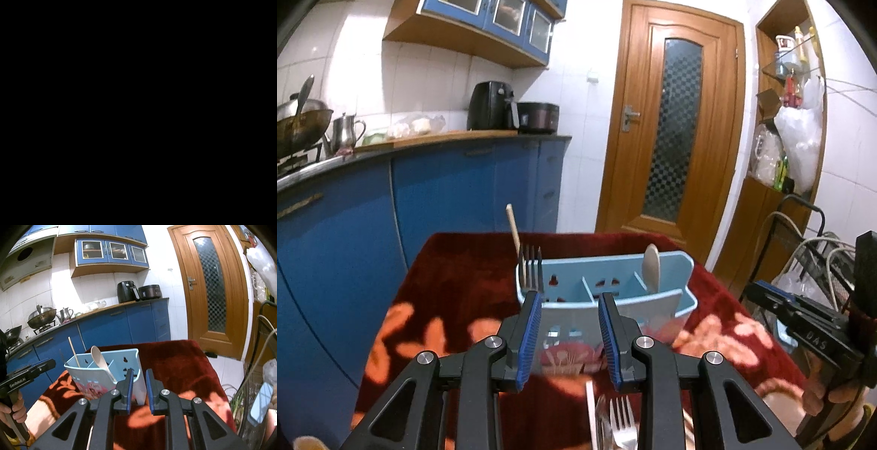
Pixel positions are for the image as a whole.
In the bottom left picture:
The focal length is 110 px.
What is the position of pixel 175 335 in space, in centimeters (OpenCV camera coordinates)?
(56.8, -14.7, 159.5)

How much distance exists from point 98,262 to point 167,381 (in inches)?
47.82

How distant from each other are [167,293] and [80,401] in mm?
1588

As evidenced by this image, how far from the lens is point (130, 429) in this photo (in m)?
0.154

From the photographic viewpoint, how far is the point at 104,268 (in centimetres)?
99.5

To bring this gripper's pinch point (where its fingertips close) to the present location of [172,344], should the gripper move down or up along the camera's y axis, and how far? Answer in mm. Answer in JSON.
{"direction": "up", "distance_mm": 37}

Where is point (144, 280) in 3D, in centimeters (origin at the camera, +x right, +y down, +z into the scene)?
(9.5, -105.5, 151.1)

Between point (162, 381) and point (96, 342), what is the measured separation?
693mm

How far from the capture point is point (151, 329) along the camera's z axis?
1.273 meters

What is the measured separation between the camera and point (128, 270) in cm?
128.2

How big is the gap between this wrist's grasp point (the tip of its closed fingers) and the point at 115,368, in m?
0.131

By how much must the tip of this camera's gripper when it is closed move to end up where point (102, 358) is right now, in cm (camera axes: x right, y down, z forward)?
(-7.7, -0.9, 8.1)

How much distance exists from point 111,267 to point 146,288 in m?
0.546

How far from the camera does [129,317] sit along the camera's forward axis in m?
1.011

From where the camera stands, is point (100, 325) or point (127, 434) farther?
point (100, 325)

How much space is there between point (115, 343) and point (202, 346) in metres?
1.170

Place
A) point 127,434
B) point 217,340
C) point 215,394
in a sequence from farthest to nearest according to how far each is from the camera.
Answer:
point 217,340 → point 215,394 → point 127,434

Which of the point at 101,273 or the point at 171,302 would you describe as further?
the point at 171,302

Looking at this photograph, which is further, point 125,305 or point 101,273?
point 101,273

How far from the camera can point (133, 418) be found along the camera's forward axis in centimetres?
18.0

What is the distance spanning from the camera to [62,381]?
0.342 metres

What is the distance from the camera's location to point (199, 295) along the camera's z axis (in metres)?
1.061

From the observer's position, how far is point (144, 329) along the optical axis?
118.6cm

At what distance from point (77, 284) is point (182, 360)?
4.424 ft

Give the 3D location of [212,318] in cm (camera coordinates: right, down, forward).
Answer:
(93.1, -33.4, 107.4)

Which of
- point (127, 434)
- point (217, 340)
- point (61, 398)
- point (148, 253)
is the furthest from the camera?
point (148, 253)

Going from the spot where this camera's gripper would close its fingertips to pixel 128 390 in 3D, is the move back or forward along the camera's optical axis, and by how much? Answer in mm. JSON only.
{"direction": "back", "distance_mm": 48}
